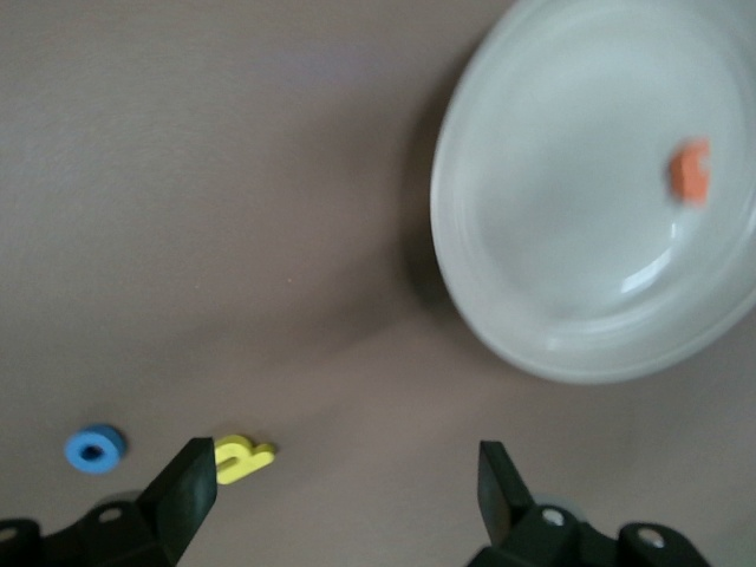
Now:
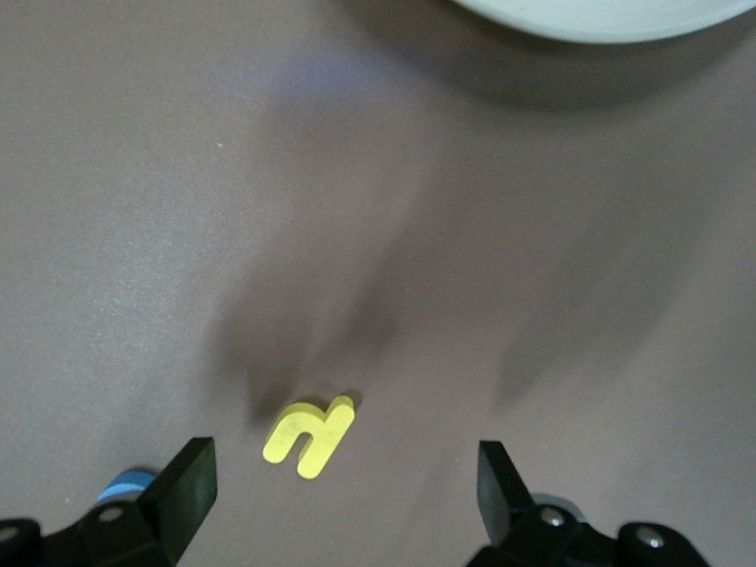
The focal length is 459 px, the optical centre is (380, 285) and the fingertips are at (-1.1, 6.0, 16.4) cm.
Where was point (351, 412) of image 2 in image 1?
[271, 457]
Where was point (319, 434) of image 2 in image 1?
[243, 461]
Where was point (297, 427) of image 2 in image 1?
[233, 451]
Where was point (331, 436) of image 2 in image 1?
[250, 465]
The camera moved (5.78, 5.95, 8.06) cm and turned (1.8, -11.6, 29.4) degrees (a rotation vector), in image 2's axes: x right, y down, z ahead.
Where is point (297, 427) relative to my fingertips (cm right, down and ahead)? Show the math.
Same point in image 1: (233, 451)
Lens distortion: small
Corrected for the turn = (233, 451) rotated by (-1.8, 11.6, -29.4) degrees = (427, 490)
Parallax in x = 427 − 297 = 130 px
Pixels from centre = 427 − 380 = 47 px
Depth = (focal length × move right − pixels from centre × move ahead) / parallax = (459 × 5.78 − 47 × 8.06) / 130 = (2653.02 − 378.82) / 130 = 2274.2 / 130 = 17.5 cm
Right of the camera = (x − centre x) × depth / focal length = (297 − 380) × 17.5 / 459 = -3.2 cm
Down from the camera = (y − centre y) × depth / focal length = (427 − 285) × 17.5 / 459 = 5.4 cm
From the fingertips = (right, down, depth) − fingertips = (-3.2, 5.4, 17.5) − (-1.1, 6.0, 16.4) = (-2.1, -0.6, 1.1) cm
Between the fingers? maybe
